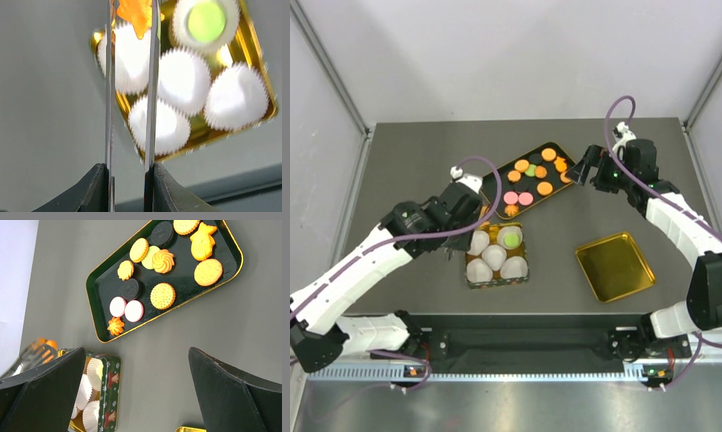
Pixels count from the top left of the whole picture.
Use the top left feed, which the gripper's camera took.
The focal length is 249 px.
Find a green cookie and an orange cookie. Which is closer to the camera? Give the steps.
Green cookie: at (206, 20), depth ~ 28.0 cm
Orange cookie: at (133, 1), depth ~ 20.0 cm
Compare the depths: 20.0 < 28.0
Closer to the camera: orange cookie
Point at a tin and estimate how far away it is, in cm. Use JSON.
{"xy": [252, 45], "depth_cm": 27.3}
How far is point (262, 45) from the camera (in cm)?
31.1
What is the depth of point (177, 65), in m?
0.296
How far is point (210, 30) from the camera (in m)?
0.282
